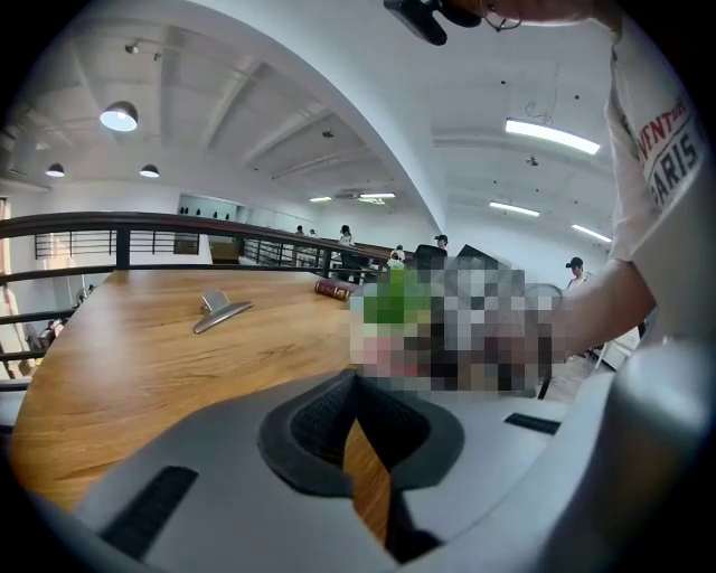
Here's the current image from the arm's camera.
Between the silver metal clip at column 220, row 310 and the surface at column 430, row 250, the lens is nearest to the silver metal clip at column 220, row 310.
The depth of the surface at column 450, row 238 is 4.35 metres.
The direct distance between the surface at column 378, row 238 and the silver metal clip at column 220, row 310 works out to 5.22 metres.
Looking through the camera, the surface at column 378, row 238 is about 5.17 metres away.
The distance from the camera to the surface at column 330, row 302 comes out to 0.57 metres.
Measured from the camera, the surface at column 463, row 203 is 4.07 metres away.
